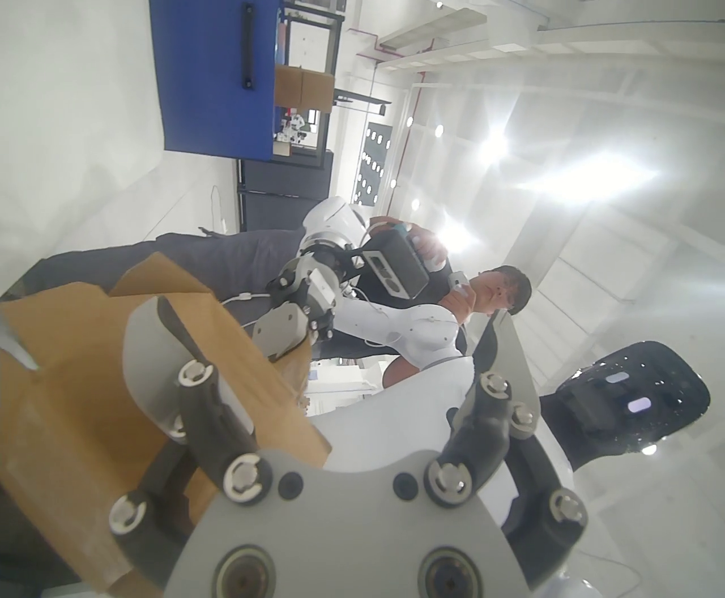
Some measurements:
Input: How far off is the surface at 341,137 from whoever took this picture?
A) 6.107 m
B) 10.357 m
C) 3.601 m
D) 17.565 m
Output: A
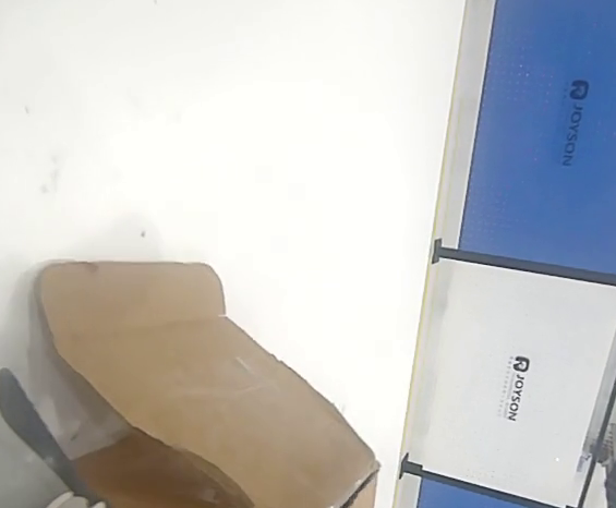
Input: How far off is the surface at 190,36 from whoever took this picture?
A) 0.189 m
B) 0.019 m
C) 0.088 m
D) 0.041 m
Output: A
